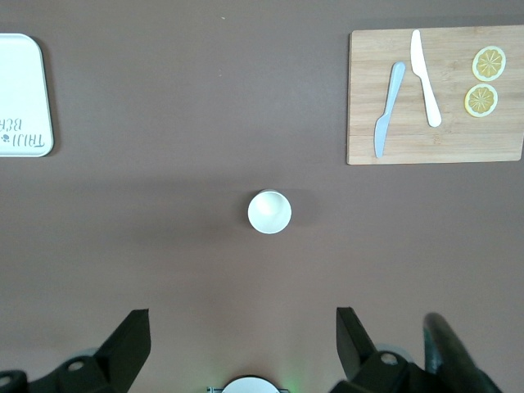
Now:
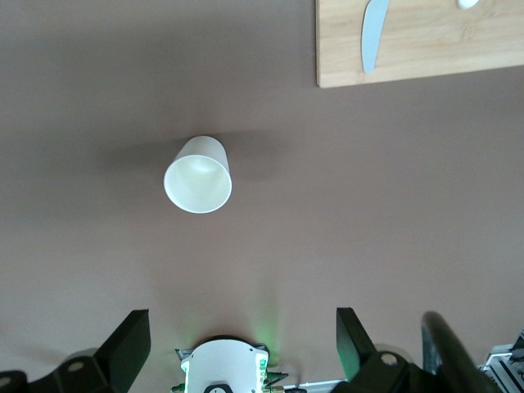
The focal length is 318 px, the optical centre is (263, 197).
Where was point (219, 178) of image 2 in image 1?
[279, 216]
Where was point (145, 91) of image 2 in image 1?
[240, 157]
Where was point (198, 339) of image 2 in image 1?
[228, 379]
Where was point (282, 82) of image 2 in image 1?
[325, 160]
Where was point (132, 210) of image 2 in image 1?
[209, 239]
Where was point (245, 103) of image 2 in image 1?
[300, 170]
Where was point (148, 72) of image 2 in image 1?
[245, 146]
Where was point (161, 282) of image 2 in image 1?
[214, 309]
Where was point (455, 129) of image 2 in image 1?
[440, 201]
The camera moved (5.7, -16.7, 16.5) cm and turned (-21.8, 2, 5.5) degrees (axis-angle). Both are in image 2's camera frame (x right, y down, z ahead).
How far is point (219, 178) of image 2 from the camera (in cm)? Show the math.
Match in image 1: (279, 216)
Lens distortion: small
Without the rotation = (279, 216) rotated by (21.8, -2, -5.5) degrees = (264, 90)
Parallax in y = 90 - 178 = -88 px
Pixels from centre = 90 - 197 = -107 px
Depth = (focal length * move down - pixels from centre * move ahead) / parallax = (318 * (-16.7) - (-107) * 16.5) / (-88) = (-5310.6 - (-1765.5)) / (-88) = -3545.1 / (-88) = 40.3 cm
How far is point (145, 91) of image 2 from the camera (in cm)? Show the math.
Match in image 1: (240, 157)
Lens distortion: small
Without the rotation = (240, 157) rotated by (21.8, -2, -5.5) degrees = (214, 24)
Parallax in x = 214 - 145 = 69 px
Pixels from centre = 214 - 263 = -49 px
Depth = (focal length * move right - pixels from centre * move ahead) / parallax = (318 * 5.7 - (-49) * 16.5) / 69 = (1812.6 - (-808.5)) / 69 = 2621.1 / 69 = 38.0 cm
